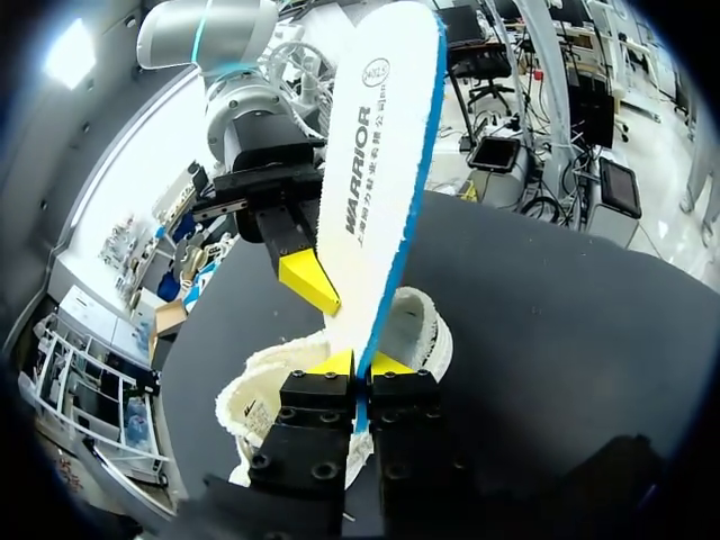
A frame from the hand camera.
Which one is closer up, the surface at (293, 320) or the insole near (377, 147)?

The insole near (377, 147).

Which one is closer up, the surface at (185, 185) or the surface at (543, 280)?

The surface at (543, 280).

Which one is closer up, the surface at (182, 129) or the surface at (519, 387)?

The surface at (519, 387).

Which one is closer up, the surface at (476, 394) or the surface at (556, 240)?

The surface at (476, 394).

Measure how far the surface at (182, 129) and the insole near (377, 147) are from each other. In mm, please.

4812 millimeters.

What is the direct line distance between the surface at (519, 387) and the surface at (293, 320)? In mm, please.

258 millimeters.

Distance from the surface at (556, 240) to the surface at (476, 394)? In mm, please.

161 millimeters.

